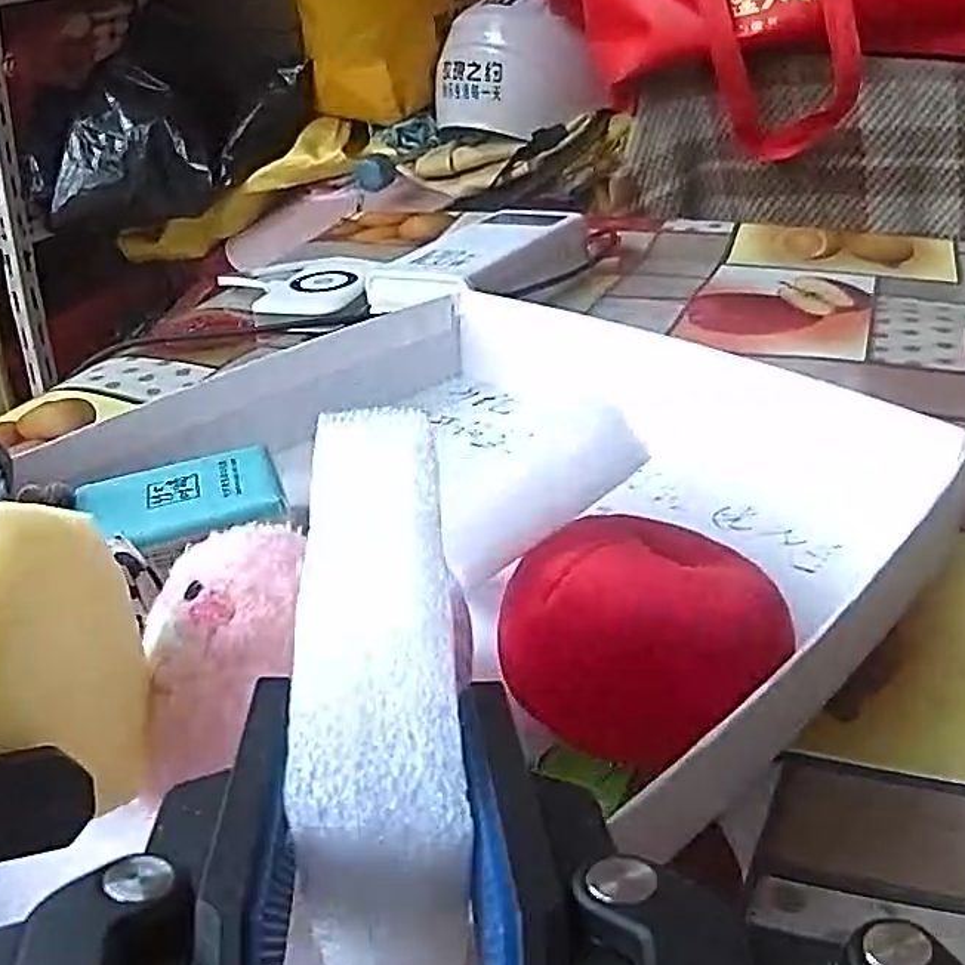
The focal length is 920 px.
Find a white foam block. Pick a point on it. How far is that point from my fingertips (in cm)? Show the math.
Where the fingertips would meet: at (387, 720), depth ≈ 12.9 cm
White foam block: at (376, 799), depth ≈ 9.5 cm
Ahead = object depth − fingertip depth = 9.5 − 12.9 = -3.4 cm
Right of the fingertips ≈ -0.1 cm
Down from the fingertips ≈ -0.1 cm
Total distance = √(ahead² + right² + down²) = √((-3.4)² + (-0.1)² + (-0.1)²) = 3.4 cm
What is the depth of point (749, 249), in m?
0.56
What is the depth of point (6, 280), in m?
1.11
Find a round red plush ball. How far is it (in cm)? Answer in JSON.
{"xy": [631, 626], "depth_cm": 17.5}
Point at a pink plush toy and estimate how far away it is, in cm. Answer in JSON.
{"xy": [228, 600], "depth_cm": 17.9}
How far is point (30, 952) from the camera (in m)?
0.07
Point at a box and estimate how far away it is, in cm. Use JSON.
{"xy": [829, 486], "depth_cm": 27.6}
